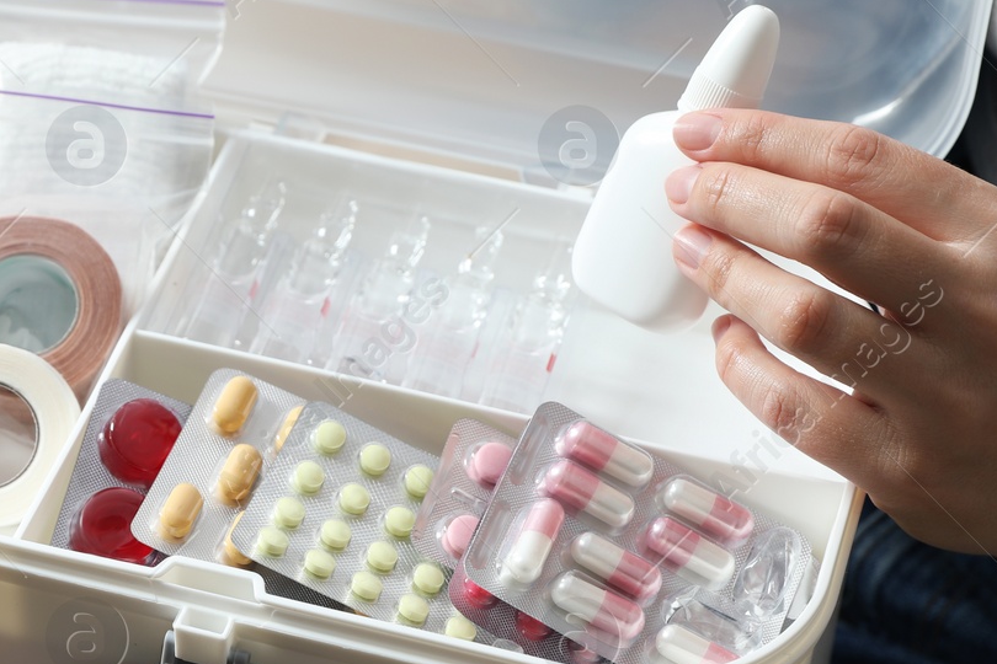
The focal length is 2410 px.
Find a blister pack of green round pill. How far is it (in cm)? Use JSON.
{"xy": [348, 518], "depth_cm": 61.0}
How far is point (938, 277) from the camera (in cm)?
54.6
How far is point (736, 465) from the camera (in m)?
0.631
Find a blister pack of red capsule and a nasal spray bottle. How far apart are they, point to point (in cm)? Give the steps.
Blister pack of red capsule: pixel (632, 552), depth ≈ 60.2 cm
Nasal spray bottle: pixel (641, 172), depth ≈ 61.0 cm
Offset in the image plane ≈ 9.6 cm
Depth offset = 61.0 - 60.2 = 0.8 cm
Straight-line distance = sqrt(offset in the image plane^2 + depth offset^2) = sqrt(9.6^2 + 0.8^2) = 9.6 cm
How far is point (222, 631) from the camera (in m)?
0.560
